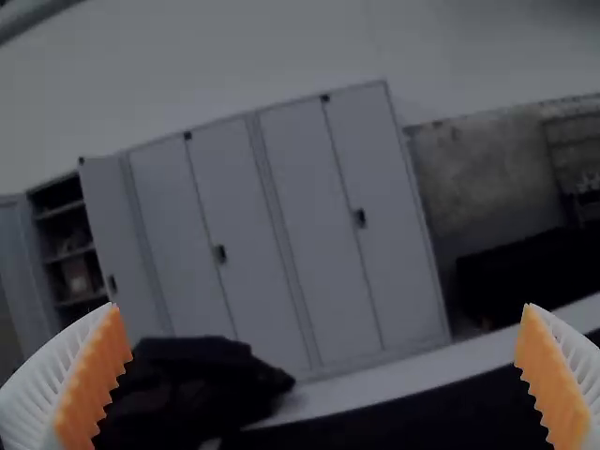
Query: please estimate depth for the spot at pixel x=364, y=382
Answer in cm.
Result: ~105.4 centimeters
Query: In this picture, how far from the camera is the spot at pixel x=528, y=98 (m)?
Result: ~3.626 meters
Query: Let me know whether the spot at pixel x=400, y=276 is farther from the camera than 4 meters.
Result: no
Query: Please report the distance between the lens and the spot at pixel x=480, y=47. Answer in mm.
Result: ~3579 millimeters
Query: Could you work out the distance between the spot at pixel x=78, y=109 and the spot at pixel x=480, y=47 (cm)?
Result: ~307.6 centimeters
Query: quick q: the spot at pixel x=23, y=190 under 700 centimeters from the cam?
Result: yes
